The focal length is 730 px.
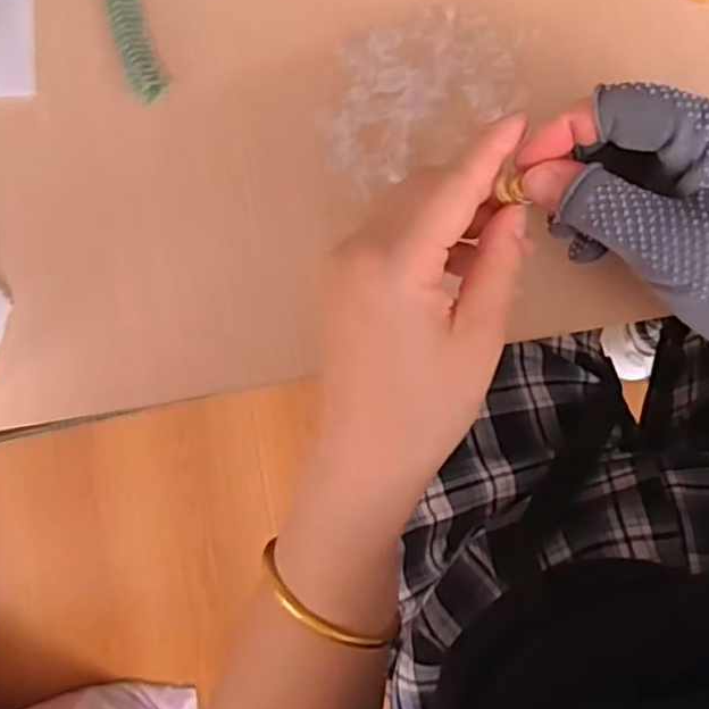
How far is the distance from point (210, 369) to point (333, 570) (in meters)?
0.137

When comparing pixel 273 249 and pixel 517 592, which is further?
pixel 517 592

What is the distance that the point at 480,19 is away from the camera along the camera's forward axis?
323mm

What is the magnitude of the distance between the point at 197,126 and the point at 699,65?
9.58 inches

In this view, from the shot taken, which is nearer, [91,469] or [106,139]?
[106,139]

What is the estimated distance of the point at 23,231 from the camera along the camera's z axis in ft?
1.242

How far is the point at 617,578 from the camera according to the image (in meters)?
0.398

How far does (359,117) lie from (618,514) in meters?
0.262

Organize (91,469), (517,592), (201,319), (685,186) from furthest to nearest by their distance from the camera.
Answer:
(91,469) → (517,592) → (201,319) → (685,186)

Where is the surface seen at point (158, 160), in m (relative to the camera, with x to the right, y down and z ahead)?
(-0.098, -0.101, 0.368)

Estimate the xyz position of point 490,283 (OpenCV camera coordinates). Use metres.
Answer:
(0.050, -0.027, 0.259)

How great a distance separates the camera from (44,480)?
1.190 metres

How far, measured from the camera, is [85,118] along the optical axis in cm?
37.3

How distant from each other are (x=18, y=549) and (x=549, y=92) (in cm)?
115.7

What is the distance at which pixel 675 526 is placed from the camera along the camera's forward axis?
0.398 metres

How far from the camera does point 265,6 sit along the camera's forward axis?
342 millimetres

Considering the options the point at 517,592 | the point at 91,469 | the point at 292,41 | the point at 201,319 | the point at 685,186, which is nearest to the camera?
the point at 685,186

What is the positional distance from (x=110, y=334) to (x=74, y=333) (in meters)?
0.018

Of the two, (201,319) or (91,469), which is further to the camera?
(91,469)

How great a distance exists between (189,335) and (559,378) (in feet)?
0.895

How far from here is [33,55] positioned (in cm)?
37.4

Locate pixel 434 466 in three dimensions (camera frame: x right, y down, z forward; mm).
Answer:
(30, 38, 268)

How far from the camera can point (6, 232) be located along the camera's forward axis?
380mm
